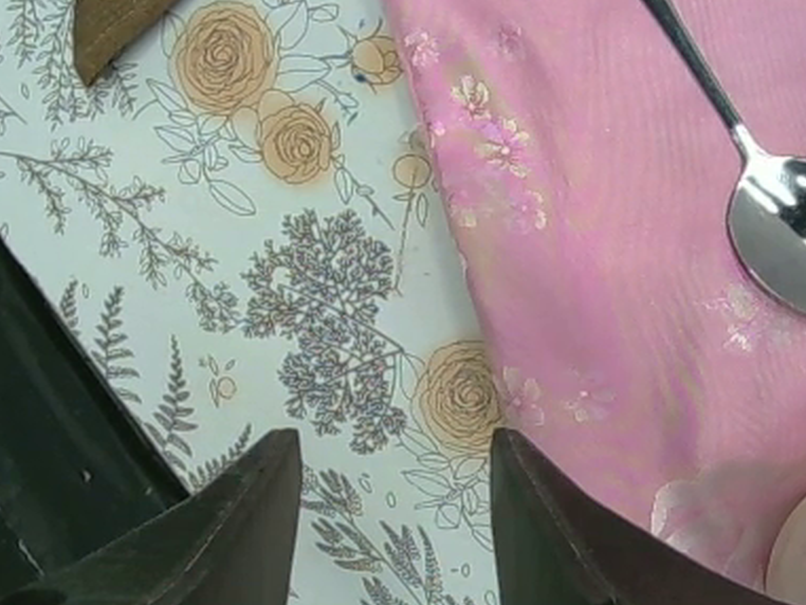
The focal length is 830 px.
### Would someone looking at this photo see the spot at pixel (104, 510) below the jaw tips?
Yes

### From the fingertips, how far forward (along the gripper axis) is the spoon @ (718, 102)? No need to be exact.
5 inches

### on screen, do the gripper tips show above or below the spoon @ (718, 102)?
Below

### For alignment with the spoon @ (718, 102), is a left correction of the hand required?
No

